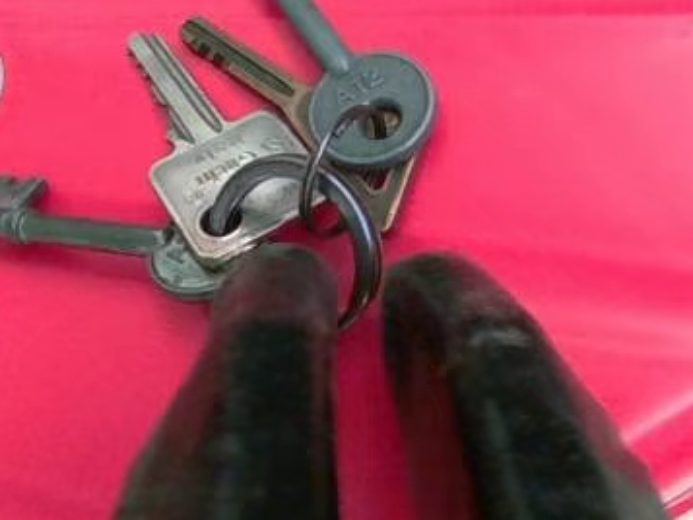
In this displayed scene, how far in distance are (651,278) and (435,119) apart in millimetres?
40

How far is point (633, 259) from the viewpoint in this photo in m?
0.113

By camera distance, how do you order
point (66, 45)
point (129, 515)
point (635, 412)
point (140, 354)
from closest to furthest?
point (129, 515) < point (635, 412) < point (140, 354) < point (66, 45)

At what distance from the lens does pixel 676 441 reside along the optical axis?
0.106 meters

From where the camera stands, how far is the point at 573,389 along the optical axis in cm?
7.1

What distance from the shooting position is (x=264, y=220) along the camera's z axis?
0.396 ft

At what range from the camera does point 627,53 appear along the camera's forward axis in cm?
12.3

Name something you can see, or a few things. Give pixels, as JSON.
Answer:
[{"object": "thin steel ring", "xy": [342, 210]}]

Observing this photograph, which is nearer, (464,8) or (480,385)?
(480,385)

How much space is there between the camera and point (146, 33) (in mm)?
147

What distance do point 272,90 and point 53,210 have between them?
0.046 m

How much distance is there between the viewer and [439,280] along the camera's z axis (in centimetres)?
9.9

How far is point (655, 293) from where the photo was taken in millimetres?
111

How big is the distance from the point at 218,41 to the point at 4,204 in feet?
0.157

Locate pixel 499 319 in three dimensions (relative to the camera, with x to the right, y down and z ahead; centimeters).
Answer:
(1.6, 0.6, 8.4)

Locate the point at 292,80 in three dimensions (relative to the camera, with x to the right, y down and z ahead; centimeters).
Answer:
(-0.9, -3.1, 13.4)

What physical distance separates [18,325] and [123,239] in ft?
0.087

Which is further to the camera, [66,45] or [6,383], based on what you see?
[66,45]
